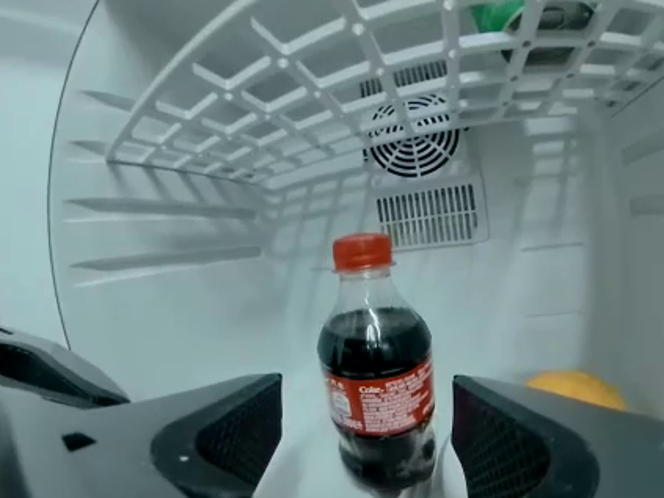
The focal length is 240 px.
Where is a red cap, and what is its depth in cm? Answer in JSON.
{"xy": [360, 252], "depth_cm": 10.7}
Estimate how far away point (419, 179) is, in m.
0.20
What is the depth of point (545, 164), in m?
0.16
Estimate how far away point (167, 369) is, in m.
0.14
